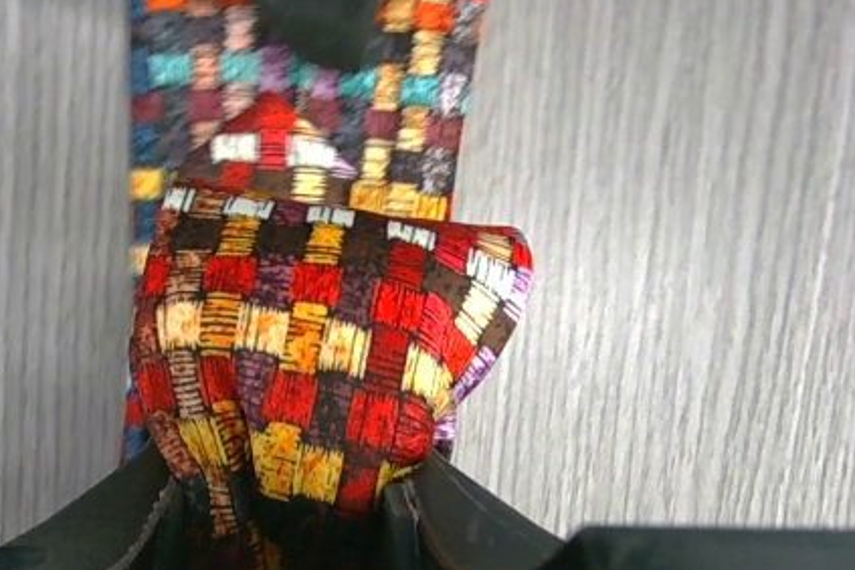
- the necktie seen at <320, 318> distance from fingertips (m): 0.05
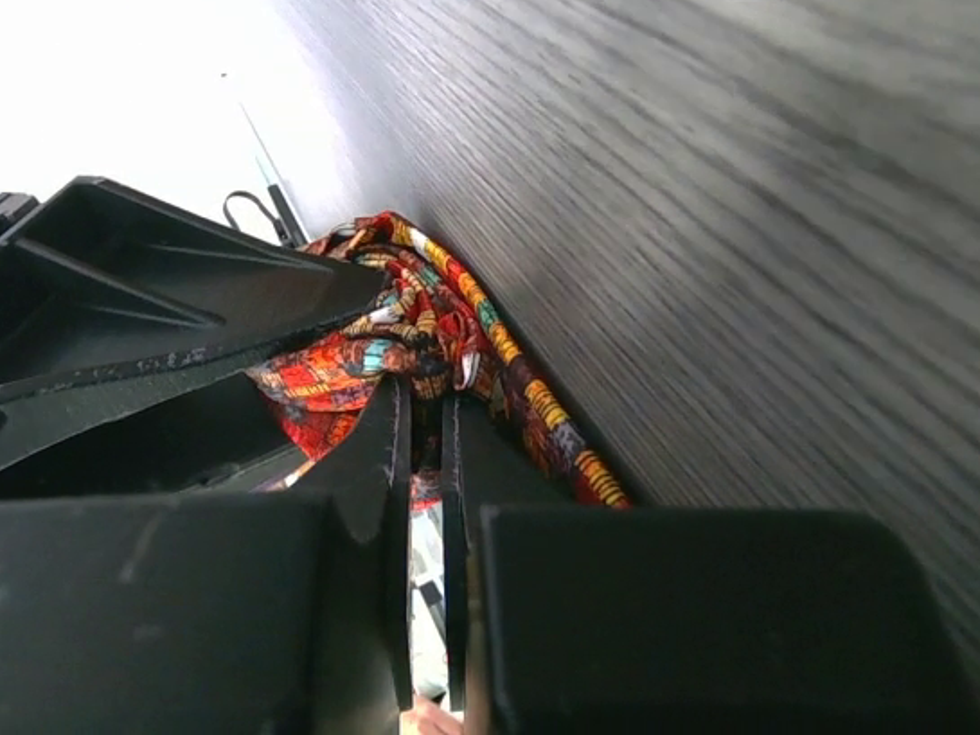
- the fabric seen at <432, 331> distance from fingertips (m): 0.02
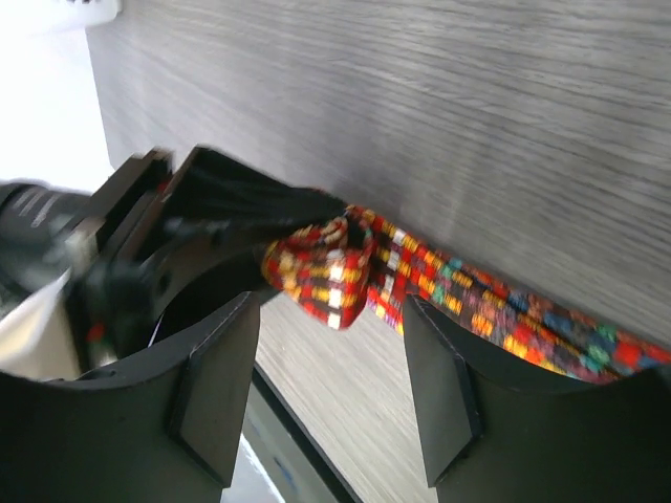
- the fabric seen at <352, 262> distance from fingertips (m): 0.03
